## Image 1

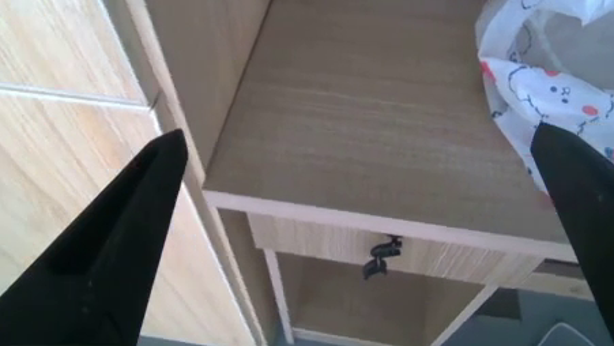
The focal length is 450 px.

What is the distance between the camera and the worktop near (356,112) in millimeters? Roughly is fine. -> 451
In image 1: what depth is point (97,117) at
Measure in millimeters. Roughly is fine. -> 330
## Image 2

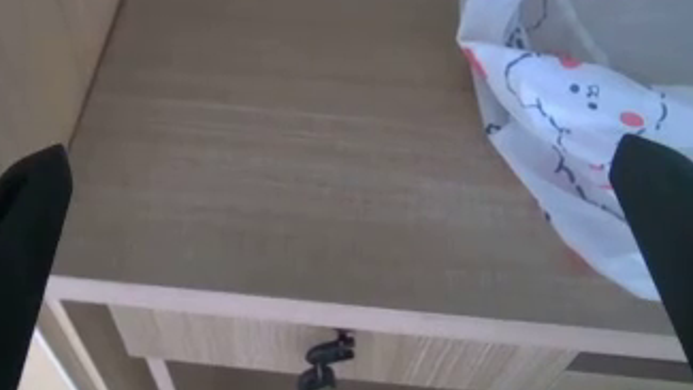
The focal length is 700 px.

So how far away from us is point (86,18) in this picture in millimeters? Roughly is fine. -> 435
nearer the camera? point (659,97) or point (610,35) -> point (659,97)
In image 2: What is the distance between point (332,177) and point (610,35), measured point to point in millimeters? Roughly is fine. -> 236
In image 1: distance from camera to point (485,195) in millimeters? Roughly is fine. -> 398
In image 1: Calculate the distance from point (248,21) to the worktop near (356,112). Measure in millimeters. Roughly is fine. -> 152
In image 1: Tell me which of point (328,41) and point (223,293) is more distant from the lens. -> point (223,293)
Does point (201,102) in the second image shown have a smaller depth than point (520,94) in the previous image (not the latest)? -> No
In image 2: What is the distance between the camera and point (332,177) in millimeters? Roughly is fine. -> 429
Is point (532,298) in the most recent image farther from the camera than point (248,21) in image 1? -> No
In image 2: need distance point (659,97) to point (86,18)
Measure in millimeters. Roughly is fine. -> 334
